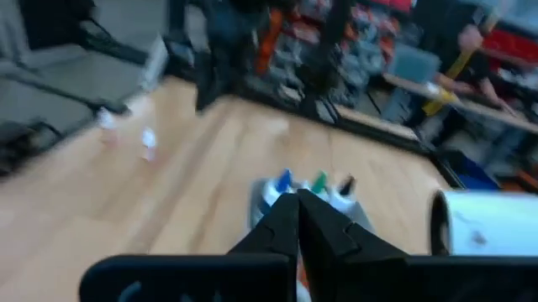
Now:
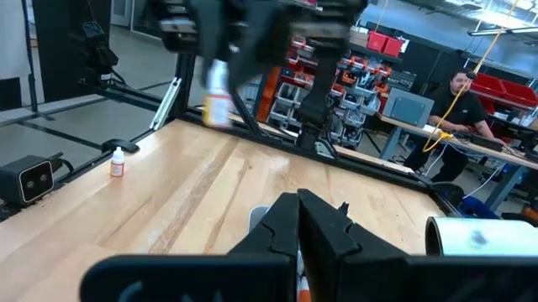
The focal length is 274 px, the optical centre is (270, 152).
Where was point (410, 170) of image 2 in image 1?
[413, 134]
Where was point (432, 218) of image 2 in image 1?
[440, 192]
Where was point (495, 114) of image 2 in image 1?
[501, 73]
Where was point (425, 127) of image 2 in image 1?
[428, 86]
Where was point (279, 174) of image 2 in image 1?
[279, 137]
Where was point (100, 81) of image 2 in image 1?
[83, 34]
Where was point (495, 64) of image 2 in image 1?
[509, 20]
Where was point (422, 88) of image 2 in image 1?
[429, 44]
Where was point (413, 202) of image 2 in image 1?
[414, 167]
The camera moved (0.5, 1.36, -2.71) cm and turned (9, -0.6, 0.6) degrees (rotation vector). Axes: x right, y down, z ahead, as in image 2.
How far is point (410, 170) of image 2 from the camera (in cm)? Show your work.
Match in image 1: (413, 134)
Lens distortion: small
Without the rotation = (413, 134) rotated by (-9, 0.6, -0.6) degrees = (417, 176)
Parallax in x = 417 − 410 = 7 px, too small to triangulate
Estimated depth ≈ 83.3 cm
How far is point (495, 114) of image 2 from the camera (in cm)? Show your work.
Match in image 1: (501, 73)
Lens distortion: small
Without the rotation = (501, 73) rotated by (-9, 0.6, -0.6) degrees = (498, 115)
Parallax in x = 498 − 495 = 3 px, too small to triangulate
Estimated depth ≈ 360.1 cm
